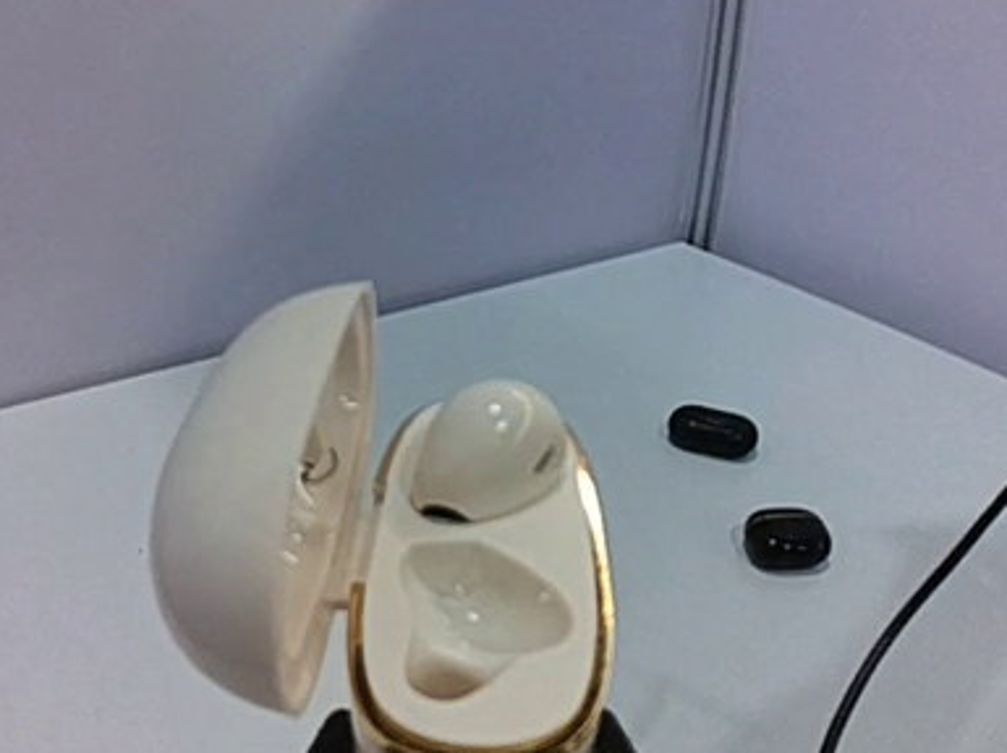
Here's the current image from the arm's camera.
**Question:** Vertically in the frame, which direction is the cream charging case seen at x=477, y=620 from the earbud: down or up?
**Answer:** Down

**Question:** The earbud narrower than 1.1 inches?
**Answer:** Yes

